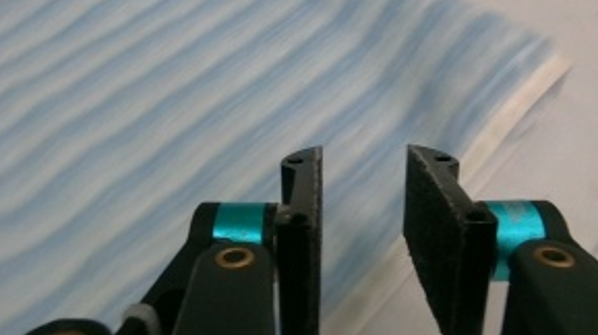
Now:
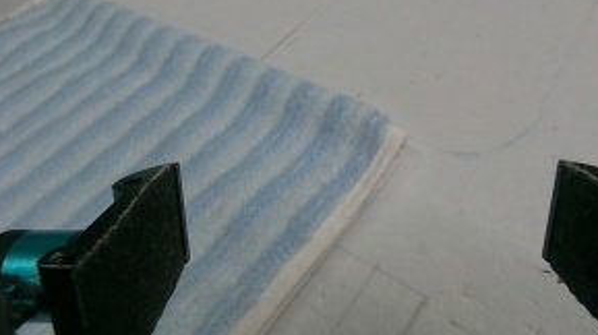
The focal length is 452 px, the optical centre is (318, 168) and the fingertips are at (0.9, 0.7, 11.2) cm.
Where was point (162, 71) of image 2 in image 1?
out of view
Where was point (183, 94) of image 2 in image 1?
[311, 3]
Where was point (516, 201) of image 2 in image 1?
out of view
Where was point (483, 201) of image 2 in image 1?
out of view
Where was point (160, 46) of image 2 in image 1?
out of view
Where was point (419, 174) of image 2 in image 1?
[585, 111]
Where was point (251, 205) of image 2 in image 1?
[396, 129]
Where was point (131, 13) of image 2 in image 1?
out of view
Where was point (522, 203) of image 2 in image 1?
out of view
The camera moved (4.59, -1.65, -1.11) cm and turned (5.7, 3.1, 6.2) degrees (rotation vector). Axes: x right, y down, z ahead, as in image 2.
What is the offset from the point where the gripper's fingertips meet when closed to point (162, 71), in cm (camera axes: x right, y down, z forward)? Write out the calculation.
Match in image 1: out of view, so can't triangulate
Depth by eye: about 23.9 cm
Right of the camera = (x - centre x) * depth / focal length = (162 - 318) * 23.9 / 452 = -8.2 cm
Down from the camera = (y - centre y) * depth / focal length = (71 - 168) * 23.9 / 452 = -5.1 cm
Offset = (right, down, depth) - fingertips = (-8.2, -5.1, 23.9) - (0.9, 0.7, 11.2) = (-9.1, -5.8, 12.7) cm
If I closed now, would that point be between the fingertips? no
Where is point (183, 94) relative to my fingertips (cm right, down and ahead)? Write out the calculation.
Match in image 1: (311, 3)
Lens distortion: small
With the camera's turn undone = (311, 3) rotated by (-5.7, -3.1, -6.2) degrees = (272, 55)
Parallax in x = 272 - 183 = 89 px
Pixels from centre = 272 - 318 = -46 px
Depth = (focal length * move right - pixels from centre * move ahead) / parallax = (452 * 4.59 - (-46) * (-1.11)) / 89 = (2074.68 - 51.06) / 89 = 2023.62 / 89 = 22.7 cm
Right of the camera = (x - centre x) * depth / focal length = (183 - 318) * 22.7 / 452 = -6.8 cm
Down from the camera = (y - centre y) * depth / focal length = (94 - 168) * 22.7 / 452 = -3.7 cm
Offset = (right, down, depth) - fingertips = (-6.8, -3.7, 22.7) - (0.9, 0.7, 11.2) = (-7.7, -4.4, 11.5) cm
If I closed now, would that point be between the fingertips? no
